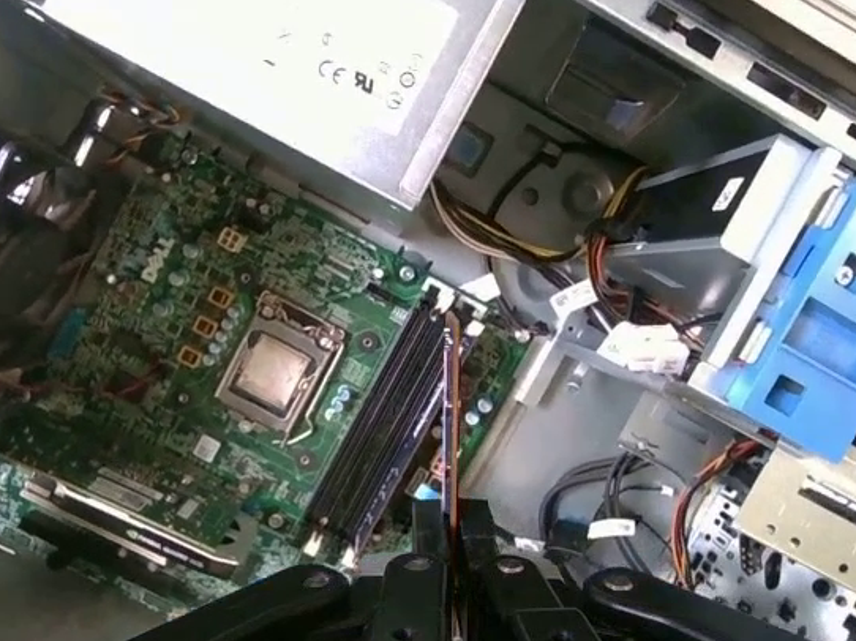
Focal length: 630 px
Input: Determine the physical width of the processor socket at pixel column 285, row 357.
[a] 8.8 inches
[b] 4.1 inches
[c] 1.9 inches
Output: c
